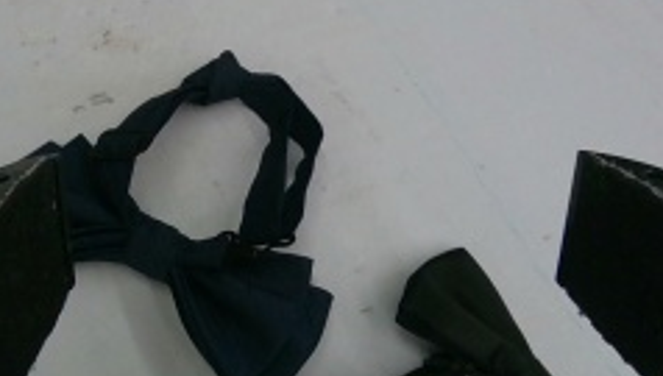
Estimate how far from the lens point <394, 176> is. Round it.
roughly 0.25 m
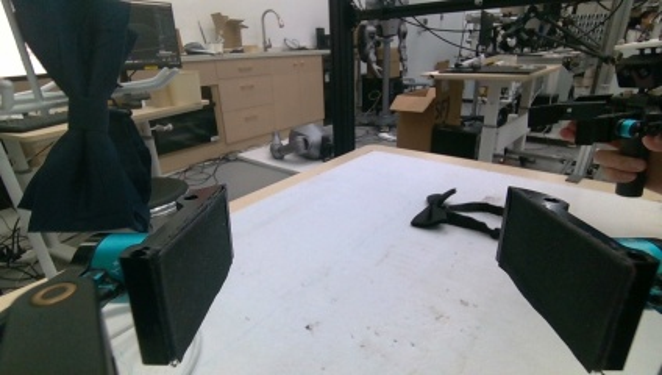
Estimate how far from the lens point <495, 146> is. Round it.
roughly 2.11 m
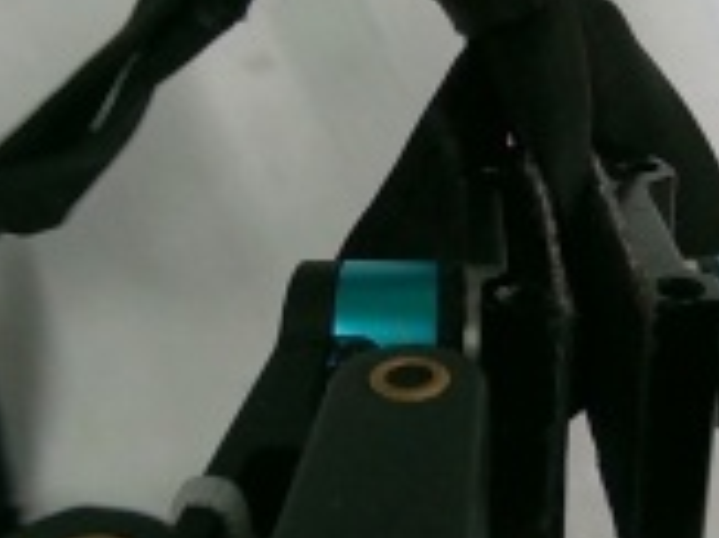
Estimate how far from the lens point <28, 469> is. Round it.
roughly 0.15 m
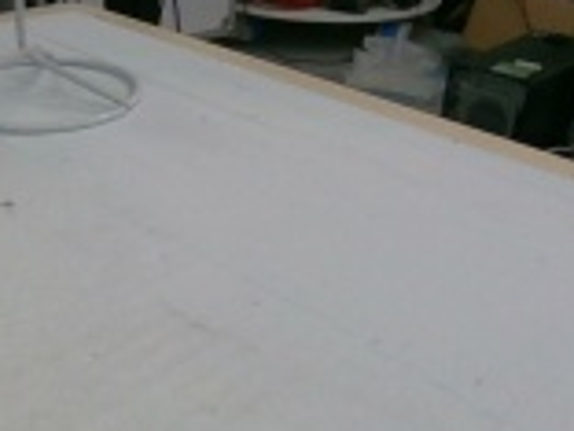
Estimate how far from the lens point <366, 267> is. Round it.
roughly 0.35 m
